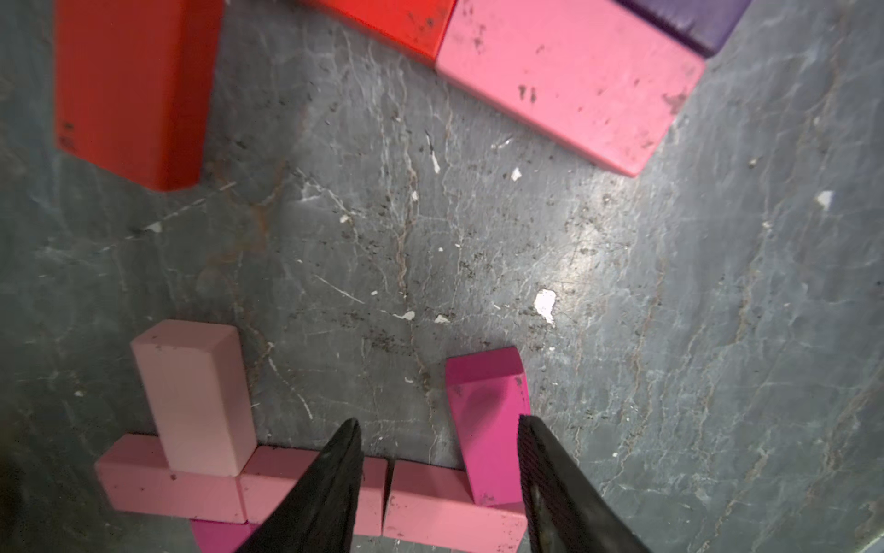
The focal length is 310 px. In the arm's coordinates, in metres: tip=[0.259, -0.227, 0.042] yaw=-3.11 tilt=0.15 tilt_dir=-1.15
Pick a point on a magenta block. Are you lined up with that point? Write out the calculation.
Magenta block: pixel (483, 411)
Going straight down, the gripper lands at: (444, 399)
Error right in the image ≈ 0.014 m
Error up in the image ≈ -0.004 m
Image right, in the arm's axes = (cos(yaw), sin(yaw)) = (cos(-3.11), sin(-3.11)) = (-1.000, -0.032)
Image up, in the arm's axes = (-sin(yaw), cos(yaw)) = (0.032, -1.000)
Move = error right × image right + error up × image up = 0.014 × (-1.000, -0.032) + (-0.004) × (0.032, -1.000) = (-0.014, 0.004) m
Target = tip + move = (0.259, -0.227) + (-0.014, 0.004) = (0.245, -0.223) m
Length of the move = √((-0.014)² + 0.004²) = 0.015 m
Lined up (within 0.02 m)? 0.015 < 0.02, so yes
